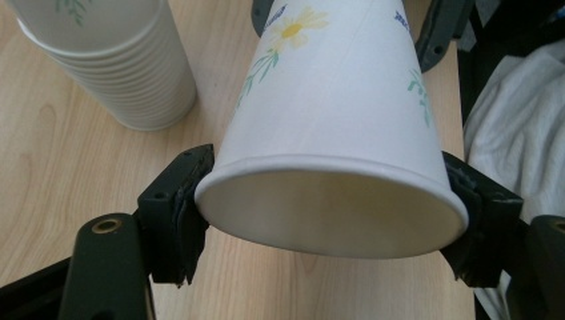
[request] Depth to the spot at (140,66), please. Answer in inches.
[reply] 6.4 inches.
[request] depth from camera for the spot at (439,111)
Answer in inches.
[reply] 10.3 inches.
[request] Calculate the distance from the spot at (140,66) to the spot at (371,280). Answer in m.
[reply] 0.209 meters.
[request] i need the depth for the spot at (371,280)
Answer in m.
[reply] 0.212 meters.
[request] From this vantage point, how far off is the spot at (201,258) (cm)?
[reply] 20.7 centimeters.
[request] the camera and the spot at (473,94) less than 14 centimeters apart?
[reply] No.
